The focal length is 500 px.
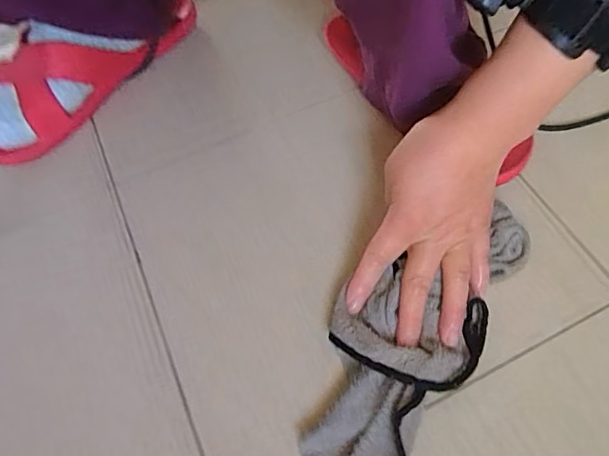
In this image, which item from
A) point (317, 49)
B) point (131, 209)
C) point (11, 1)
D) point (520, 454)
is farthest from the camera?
point (317, 49)

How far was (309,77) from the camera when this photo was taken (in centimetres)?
52.2

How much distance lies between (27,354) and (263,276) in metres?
0.176

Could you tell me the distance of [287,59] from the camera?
1.800 ft

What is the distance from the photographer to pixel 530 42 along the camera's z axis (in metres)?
0.265

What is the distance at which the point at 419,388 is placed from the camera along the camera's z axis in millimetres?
286

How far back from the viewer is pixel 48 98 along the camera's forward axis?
51.6 cm

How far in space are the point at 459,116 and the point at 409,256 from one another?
3.68 inches

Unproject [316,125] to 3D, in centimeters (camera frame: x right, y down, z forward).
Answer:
(1.6, -9.0, 47.0)

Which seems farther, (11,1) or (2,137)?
(2,137)

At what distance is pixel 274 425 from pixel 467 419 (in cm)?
12.3

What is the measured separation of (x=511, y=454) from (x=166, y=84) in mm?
470

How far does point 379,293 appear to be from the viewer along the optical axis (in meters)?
0.334

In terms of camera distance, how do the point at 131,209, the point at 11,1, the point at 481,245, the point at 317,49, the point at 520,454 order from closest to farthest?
the point at 520,454 → the point at 481,245 → the point at 11,1 → the point at 131,209 → the point at 317,49

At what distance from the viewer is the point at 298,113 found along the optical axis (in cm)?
48.7

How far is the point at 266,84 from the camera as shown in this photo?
52.7cm

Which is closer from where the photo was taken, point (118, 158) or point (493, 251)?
point (493, 251)

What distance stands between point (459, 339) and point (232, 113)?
309 mm

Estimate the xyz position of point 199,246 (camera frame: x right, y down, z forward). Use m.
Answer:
(-0.078, 0.017, 0.423)

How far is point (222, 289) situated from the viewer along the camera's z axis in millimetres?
389

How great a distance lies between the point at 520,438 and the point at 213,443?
0.639 feet

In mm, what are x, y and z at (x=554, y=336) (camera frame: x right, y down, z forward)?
(170, 73, 307)

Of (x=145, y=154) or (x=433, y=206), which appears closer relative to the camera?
(x=433, y=206)
